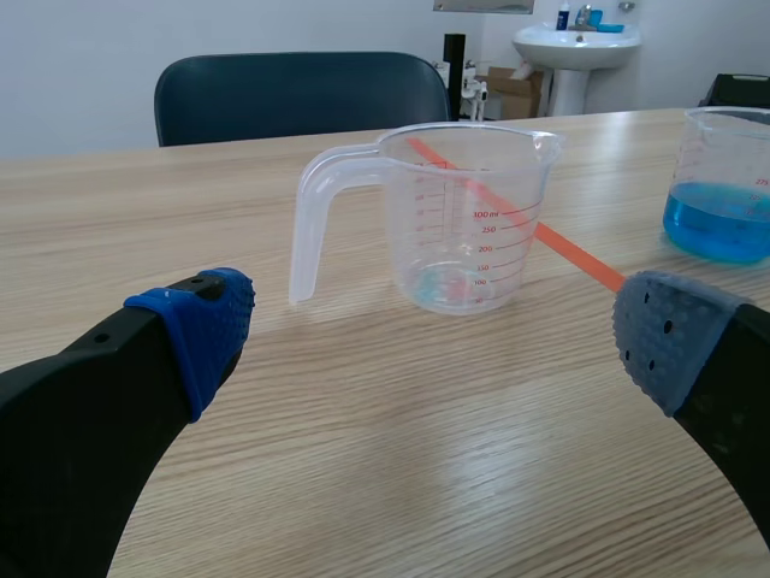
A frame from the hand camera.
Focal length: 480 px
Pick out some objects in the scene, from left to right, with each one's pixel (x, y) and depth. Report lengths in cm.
- dark green chair: [236, 96]; 66.3 cm
- clear plastic measuring cup: [463, 201]; 22.1 cm
- cardboard box: [519, 99]; 222.5 cm
- white pedestal sink: [573, 55]; 198.7 cm
- clear plastic measuring cup: [717, 206]; 30.3 cm

